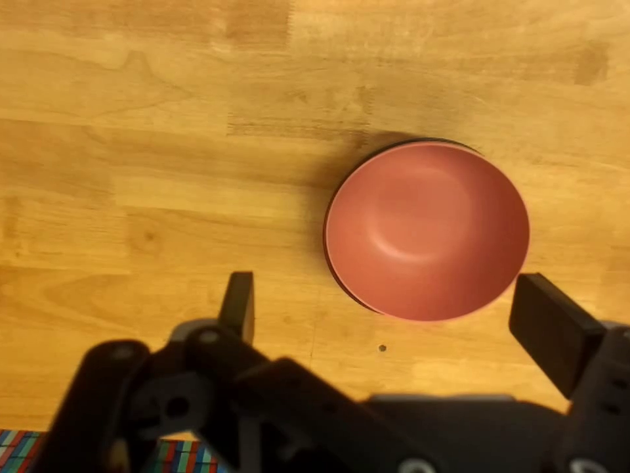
Tell me the distance from the viewpoint to the spot seen at (428, 230). A rough figure will do.
51 cm
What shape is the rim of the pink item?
Its rim is round.
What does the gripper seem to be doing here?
It seems to be reaching toward a bowl, perhaps to pick it up.
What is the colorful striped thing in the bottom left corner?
It looks like a piece of woven material, perhaps a mat or rug, with stripes in several colors.
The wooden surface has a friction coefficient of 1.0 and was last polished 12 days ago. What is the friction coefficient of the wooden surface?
The friction coefficient of the wooden surface is 1.0.
Find which of the spot at (501, 201) and the spot at (244, 407) lies farther from the camera.
the spot at (501, 201)
